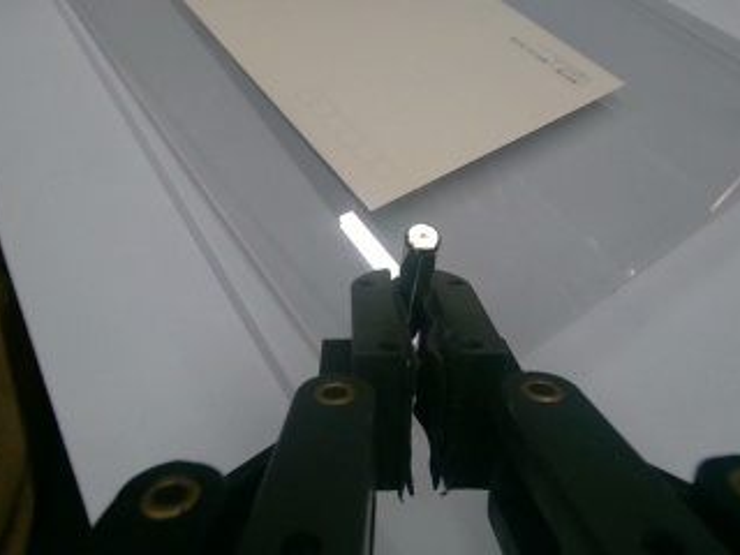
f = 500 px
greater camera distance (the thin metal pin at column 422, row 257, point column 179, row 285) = point column 179, row 285
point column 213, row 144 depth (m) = 0.20
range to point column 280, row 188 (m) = 0.19
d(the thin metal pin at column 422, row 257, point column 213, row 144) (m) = 0.14
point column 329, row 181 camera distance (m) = 0.20
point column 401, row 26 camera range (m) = 0.25
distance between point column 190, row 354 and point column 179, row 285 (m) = 0.03
